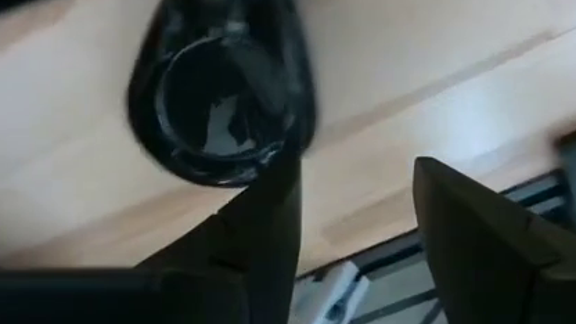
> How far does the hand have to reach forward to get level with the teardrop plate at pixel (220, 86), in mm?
19 millimeters
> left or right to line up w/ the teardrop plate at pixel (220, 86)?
left
